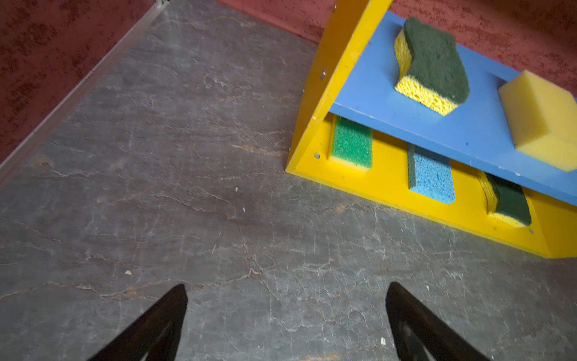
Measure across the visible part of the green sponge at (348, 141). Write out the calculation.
Actual size ~ 6.8 cm
Endpoints: (332, 139), (372, 146)
Apparent size = sqrt((372 - 332)**2 + (146 - 139)**2) = 41 px
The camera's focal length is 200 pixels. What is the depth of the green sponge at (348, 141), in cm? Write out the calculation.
Depth = focal length * actual size / apparent size = 200 * 6.8 / 41 = 33.2 cm
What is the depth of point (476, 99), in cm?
25.1
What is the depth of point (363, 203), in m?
0.33
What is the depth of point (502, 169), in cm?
21.0
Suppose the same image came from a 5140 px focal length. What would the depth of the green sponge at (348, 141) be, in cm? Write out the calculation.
Depth = focal length * actual size / apparent size = 5140 * 6.8 / 41 = 852.5 cm
